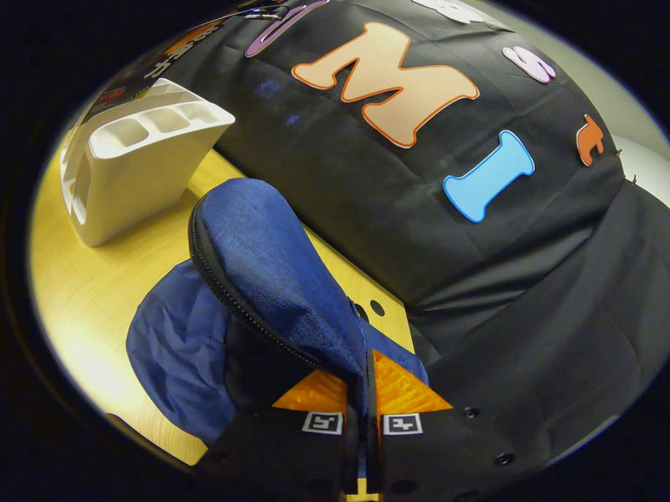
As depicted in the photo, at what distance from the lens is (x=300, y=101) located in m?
0.436

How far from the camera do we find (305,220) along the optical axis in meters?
0.605

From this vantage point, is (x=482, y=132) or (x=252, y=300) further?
(x=482, y=132)

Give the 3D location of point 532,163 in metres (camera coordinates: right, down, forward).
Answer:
(0.534, -0.291, 0.394)

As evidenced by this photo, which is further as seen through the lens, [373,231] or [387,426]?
[373,231]

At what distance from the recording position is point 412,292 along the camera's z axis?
25.99 inches

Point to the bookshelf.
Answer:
[135,160]

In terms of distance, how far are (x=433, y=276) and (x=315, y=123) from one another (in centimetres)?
57.7

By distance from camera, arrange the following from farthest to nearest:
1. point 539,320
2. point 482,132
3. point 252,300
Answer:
point 539,320, point 482,132, point 252,300

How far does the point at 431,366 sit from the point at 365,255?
590 millimetres

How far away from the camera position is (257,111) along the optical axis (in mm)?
461

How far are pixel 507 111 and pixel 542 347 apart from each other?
858 mm

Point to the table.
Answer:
[92,307]

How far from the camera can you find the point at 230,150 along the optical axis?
533mm

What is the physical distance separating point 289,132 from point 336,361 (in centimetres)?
56.8

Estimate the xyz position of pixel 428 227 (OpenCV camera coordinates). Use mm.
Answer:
(243, -71, 549)

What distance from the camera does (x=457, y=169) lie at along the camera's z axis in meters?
0.460

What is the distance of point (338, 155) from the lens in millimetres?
499

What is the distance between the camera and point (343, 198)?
0.554 m
